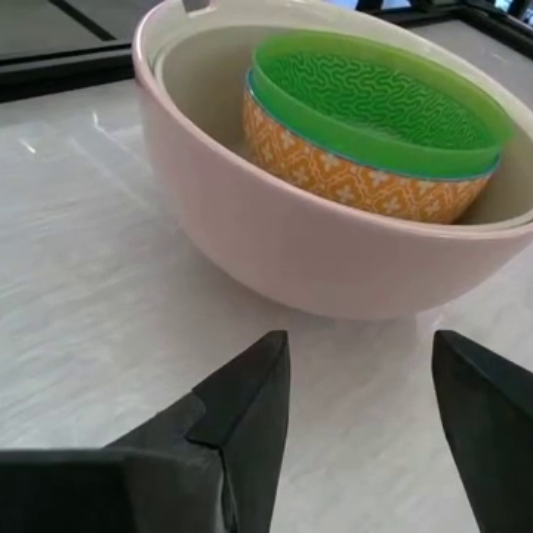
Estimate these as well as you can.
<question>To aim straight at the cream-white outer bowl at (327, 252), how far up or down in the gripper's own frame should the gripper travel?</question>
<answer>0.3 inches up</answer>
<question>what correction lines the end effector up with the bright green bowl at (372, 89)? horizontal and vertical
Options: 0.8 inches right, then 2.3 inches up | 0.8 inches left, then 2.3 inches down | 0.8 inches right, then 2.3 inches down | 0.8 inches left, then 2.3 inches up</question>
<answer>0.8 inches right, then 2.3 inches up</answer>
